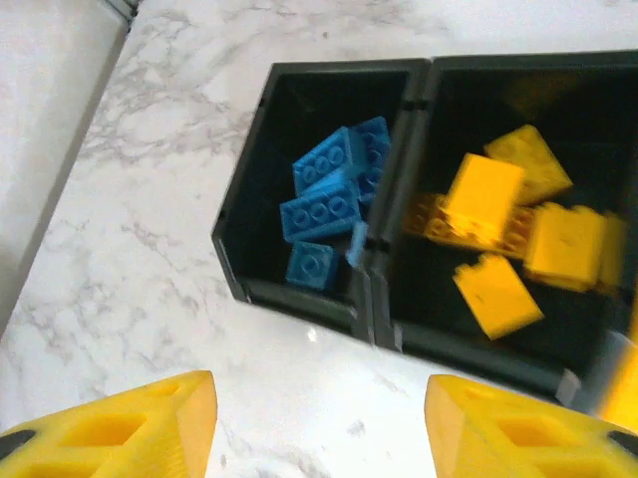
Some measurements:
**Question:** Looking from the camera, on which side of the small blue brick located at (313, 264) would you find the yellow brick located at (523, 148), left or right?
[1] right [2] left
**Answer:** [1] right

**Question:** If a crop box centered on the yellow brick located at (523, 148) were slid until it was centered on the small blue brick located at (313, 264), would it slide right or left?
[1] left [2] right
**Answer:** [1] left

